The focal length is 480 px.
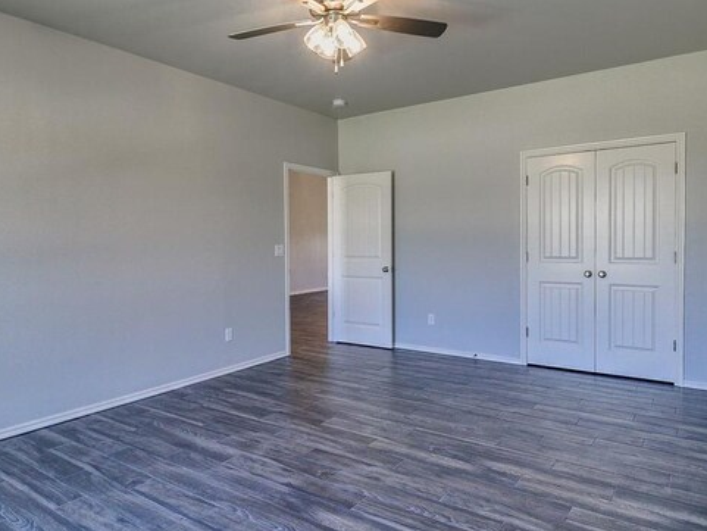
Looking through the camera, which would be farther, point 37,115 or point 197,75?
point 197,75

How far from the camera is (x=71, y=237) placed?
357 centimetres

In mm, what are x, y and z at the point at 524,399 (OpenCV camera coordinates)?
(1364, 1064, 3829)

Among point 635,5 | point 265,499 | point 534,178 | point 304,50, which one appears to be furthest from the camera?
point 534,178

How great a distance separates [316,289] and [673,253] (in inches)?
328

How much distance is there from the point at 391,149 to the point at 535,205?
5.94ft

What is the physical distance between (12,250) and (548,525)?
356 cm

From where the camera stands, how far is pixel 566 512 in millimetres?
2265

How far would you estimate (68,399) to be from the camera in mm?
3607

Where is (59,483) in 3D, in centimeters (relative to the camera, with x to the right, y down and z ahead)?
(-159, 117, 268)

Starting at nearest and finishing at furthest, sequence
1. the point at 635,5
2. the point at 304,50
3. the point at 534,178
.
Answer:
the point at 635,5 < the point at 304,50 < the point at 534,178

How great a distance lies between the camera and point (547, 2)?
300 centimetres

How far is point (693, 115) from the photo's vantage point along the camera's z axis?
3.89 metres

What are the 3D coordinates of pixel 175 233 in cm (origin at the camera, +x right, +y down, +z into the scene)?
(-155, -29, 426)

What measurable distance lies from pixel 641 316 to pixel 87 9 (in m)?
4.87

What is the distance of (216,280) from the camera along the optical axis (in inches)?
182

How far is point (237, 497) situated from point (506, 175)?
3.81 meters

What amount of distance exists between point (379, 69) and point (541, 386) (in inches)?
122

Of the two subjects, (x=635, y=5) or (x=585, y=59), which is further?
(x=585, y=59)

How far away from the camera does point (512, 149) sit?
4797mm

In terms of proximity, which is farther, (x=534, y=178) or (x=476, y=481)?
(x=534, y=178)

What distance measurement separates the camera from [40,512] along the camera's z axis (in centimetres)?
240

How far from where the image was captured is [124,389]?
3.94 meters
